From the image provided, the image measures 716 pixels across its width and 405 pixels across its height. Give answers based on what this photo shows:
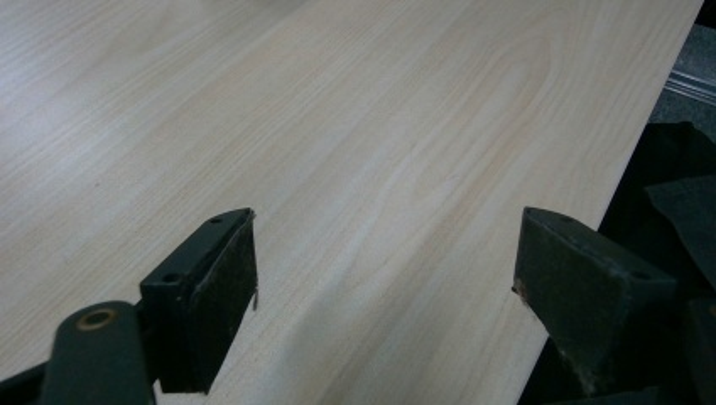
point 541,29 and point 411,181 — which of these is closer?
point 411,181

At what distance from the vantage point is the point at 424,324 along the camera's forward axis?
0.128 metres

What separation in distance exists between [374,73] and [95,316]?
164 millimetres

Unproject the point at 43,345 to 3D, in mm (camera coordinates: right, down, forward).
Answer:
(-112, 51, 129)

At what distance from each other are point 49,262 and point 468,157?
178 millimetres

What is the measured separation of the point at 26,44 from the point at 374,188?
0.224 m

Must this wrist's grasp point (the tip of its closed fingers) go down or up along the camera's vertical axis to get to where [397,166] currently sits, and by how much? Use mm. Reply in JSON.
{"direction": "up", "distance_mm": 24}

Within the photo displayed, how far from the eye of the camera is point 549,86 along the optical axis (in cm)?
18.2

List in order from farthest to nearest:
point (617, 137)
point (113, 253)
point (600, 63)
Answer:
point (600, 63)
point (617, 137)
point (113, 253)

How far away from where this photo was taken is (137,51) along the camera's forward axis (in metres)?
0.206

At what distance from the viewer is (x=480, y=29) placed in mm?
206

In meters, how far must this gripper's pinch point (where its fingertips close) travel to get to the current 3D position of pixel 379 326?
0.039

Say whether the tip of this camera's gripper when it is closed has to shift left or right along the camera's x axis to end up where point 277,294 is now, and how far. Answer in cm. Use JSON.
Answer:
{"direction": "left", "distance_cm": 3.9}

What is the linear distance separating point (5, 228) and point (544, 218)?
0.203 meters

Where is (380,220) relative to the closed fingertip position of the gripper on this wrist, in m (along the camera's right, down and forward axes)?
(0.000, 0.000, 0.036)

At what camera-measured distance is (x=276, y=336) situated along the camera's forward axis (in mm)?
128

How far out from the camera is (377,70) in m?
0.192

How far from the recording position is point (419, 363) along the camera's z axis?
4.82 inches

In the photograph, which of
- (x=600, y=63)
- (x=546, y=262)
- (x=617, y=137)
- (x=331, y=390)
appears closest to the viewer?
(x=546, y=262)

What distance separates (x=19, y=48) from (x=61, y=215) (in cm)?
13.0

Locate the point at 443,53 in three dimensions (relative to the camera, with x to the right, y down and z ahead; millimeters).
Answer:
(46, -81, 198)

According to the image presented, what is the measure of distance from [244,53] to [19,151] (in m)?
0.118

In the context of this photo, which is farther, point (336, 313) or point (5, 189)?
point (5, 189)

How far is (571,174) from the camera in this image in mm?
157

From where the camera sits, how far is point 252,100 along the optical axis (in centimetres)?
18.4

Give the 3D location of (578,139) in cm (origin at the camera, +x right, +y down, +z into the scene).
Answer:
(10.0, -2.9, 16.6)
